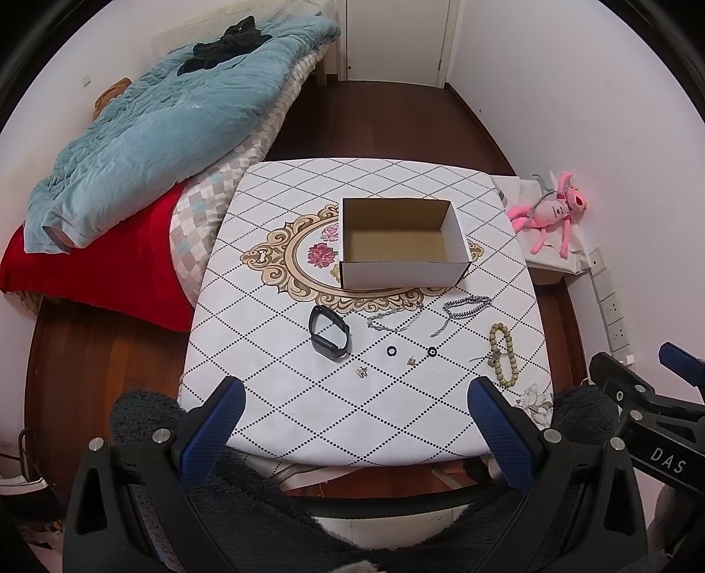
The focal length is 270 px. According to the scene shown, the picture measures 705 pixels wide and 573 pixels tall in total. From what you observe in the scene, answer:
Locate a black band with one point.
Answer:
(329, 333)

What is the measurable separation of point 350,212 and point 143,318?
64.8 centimetres

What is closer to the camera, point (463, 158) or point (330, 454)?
point (330, 454)

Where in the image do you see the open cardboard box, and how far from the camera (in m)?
(403, 269), 0.343 m

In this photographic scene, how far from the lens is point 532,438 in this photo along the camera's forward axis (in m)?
0.064

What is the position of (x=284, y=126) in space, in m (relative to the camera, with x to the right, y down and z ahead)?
(-0.427, -1.046, 1.352)

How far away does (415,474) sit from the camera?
0.624m

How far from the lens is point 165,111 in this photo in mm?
382

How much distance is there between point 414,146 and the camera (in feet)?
4.165

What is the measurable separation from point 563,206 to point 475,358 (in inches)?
30.04

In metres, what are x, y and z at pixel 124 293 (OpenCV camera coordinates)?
(-0.591, -0.014, 0.505)

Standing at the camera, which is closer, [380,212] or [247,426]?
[247,426]

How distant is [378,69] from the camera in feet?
5.351

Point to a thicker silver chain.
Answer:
(467, 306)

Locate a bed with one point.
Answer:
(132,146)

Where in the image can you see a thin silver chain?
[392,318]

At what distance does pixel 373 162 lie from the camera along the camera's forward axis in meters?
0.521

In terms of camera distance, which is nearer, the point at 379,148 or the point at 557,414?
the point at 557,414

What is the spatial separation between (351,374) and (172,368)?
76.2 centimetres

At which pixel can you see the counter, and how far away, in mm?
(287, 406), 315 mm

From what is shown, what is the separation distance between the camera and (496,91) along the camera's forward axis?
3.427ft

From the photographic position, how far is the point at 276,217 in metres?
0.449
